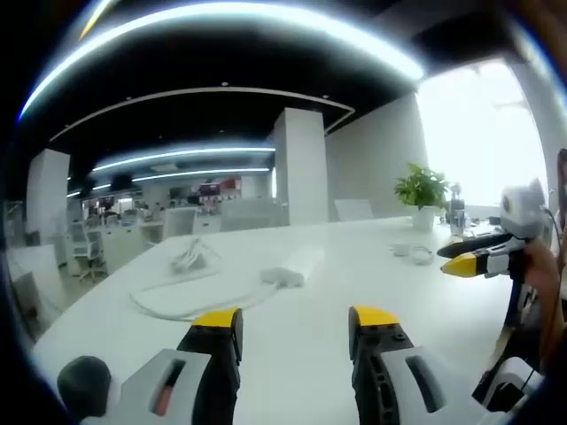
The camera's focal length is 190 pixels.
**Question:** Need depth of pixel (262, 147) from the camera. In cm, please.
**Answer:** 388.2

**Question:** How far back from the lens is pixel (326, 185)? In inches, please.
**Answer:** 116.9

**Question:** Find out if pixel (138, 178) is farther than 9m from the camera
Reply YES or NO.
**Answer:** NO.

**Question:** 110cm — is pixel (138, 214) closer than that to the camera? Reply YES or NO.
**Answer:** NO.

